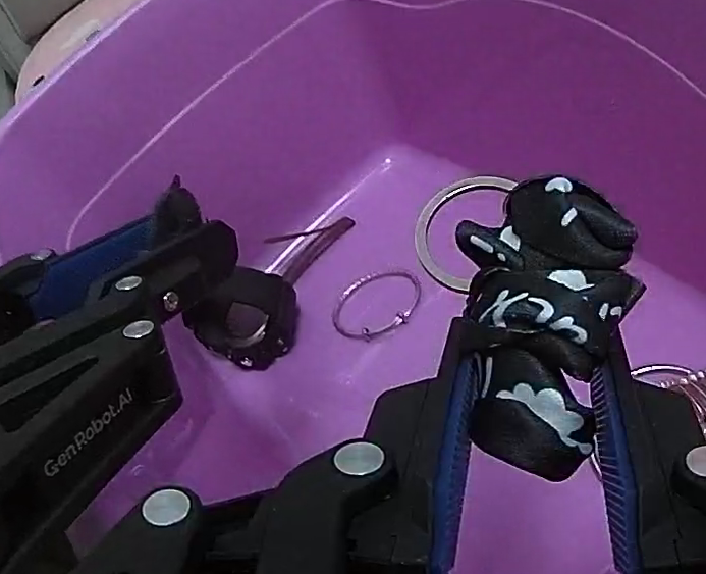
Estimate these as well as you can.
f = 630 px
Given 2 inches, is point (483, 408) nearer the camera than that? no
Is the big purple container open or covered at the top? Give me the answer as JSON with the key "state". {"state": "open"}
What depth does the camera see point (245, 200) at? Maybe 15.1 inches.
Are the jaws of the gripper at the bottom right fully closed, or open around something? Open around something
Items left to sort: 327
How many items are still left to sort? There are 327 items left to sort.
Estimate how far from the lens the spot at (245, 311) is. Depth: 14.6 inches.
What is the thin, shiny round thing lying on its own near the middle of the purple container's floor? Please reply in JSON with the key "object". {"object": "bracelet"}
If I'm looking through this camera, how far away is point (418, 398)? I'd estimate 3.9 inches.
